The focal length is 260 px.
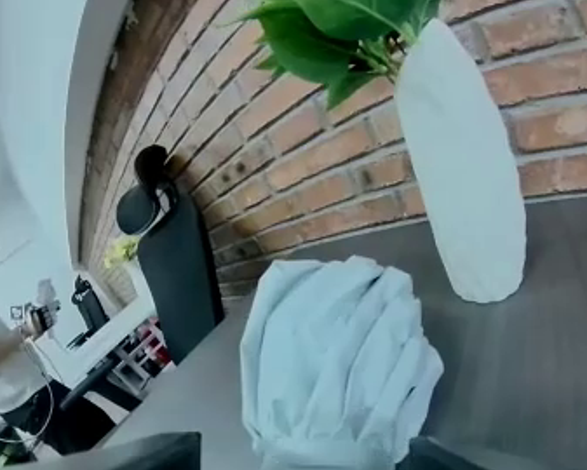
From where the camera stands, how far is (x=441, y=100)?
158mm

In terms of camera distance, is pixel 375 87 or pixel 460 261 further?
pixel 375 87

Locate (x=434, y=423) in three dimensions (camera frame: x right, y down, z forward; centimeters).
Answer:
(9.2, 11.5, 12.4)

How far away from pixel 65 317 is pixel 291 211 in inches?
133.70

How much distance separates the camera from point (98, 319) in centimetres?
222.6

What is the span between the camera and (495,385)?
125mm

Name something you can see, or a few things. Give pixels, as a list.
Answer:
- umbrella [326, 394]

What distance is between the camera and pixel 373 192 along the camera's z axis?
44.0 cm

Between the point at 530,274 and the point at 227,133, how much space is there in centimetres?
56.6

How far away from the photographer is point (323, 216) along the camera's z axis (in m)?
0.520

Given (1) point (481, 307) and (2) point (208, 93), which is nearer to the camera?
(1) point (481, 307)

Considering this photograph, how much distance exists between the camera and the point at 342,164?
45.1 cm

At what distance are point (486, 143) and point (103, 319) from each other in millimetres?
3006

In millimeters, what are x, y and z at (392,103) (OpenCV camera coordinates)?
(135, -190, 360)

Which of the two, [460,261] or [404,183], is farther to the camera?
[404,183]

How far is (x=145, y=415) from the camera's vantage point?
0.286 meters

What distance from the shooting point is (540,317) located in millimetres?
148

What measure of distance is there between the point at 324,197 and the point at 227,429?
1.347 feet
